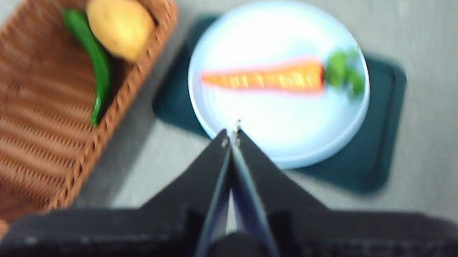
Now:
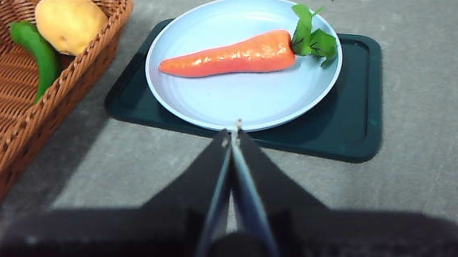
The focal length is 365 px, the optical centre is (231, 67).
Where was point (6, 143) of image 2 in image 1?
[80, 164]
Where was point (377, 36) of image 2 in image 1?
[407, 60]
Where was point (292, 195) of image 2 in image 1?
on the gripper
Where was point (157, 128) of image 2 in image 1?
[196, 136]
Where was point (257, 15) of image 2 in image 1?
[294, 26]
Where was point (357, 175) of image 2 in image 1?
[361, 206]
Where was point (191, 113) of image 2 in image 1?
hidden
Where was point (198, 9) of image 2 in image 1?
[238, 15]
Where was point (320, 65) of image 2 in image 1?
[347, 95]
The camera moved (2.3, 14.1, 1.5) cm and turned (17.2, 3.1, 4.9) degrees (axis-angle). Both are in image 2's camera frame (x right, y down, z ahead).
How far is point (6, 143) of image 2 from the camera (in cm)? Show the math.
Same point in image 1: (80, 164)
Lens distortion: small
With the camera's turn undone = (80, 164) rotated by (-17.2, -3.1, -4.9) degrees = (47, 317)
Parallax in y = 317 - 143 = 174 px
Pixels from centre = 317 - 67 = 250 px
Depth = (focal length * move down - pixels from centre * move ahead) / parallax = (365 * 14.1 - 250 * 1.5) / 174 = (5146.5 - 375) / 174 = 4771.5 / 174 = 27.4 cm
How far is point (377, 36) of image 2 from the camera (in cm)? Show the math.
Same point in image 1: (407, 60)
Lens distortion: small
With the camera's turn undone = (407, 60) rotated by (-17.2, -3.1, -4.9) degrees = (392, 156)
Parallax in y = 156 - 36 = 120 px
Pixels from centre = 156 - 67 = 89 px
Depth = (focal length * move down - pixels from centre * move ahead) / parallax = (365 * 14.1 - 89 * 1.5) / 120 = (5146.5 - 133.5) / 120 = 5013 / 120 = 41.8 cm
